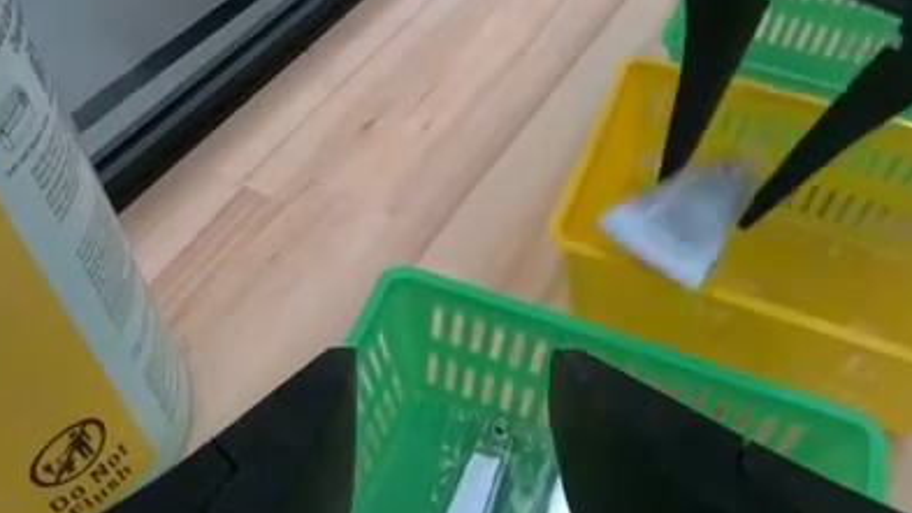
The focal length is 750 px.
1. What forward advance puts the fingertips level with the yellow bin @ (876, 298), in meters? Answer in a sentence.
The yellow bin @ (876, 298) lies ahead of the gripper tips, along the gripper axis, by 0.180 meters.
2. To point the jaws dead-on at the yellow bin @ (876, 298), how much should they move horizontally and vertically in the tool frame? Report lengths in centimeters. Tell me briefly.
It's 18.5 centimeters to the right and 6.2 centimeters down.
